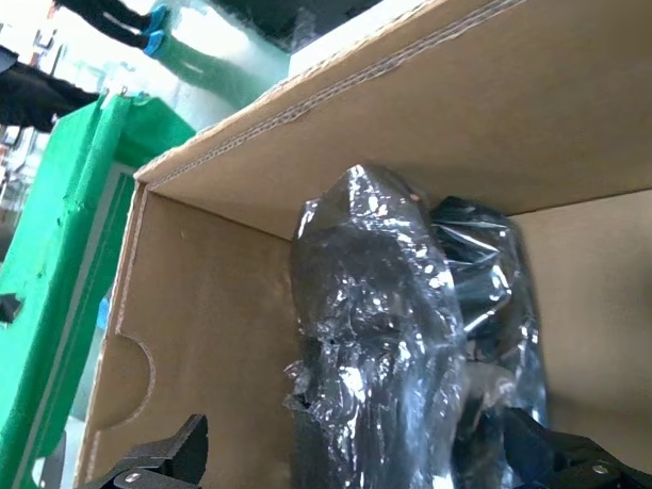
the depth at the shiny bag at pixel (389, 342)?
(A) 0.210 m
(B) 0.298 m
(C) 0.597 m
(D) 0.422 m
A
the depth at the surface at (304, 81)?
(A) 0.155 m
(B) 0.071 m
A
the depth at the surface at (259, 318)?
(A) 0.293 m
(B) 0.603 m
A
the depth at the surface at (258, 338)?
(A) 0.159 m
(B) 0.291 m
B
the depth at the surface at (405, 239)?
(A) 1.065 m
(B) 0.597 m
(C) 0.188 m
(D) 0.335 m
C
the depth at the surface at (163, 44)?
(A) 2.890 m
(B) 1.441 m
A
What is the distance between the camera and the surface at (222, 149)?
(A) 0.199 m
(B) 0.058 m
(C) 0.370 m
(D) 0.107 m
A
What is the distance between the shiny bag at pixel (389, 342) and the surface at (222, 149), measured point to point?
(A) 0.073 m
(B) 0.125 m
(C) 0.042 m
B
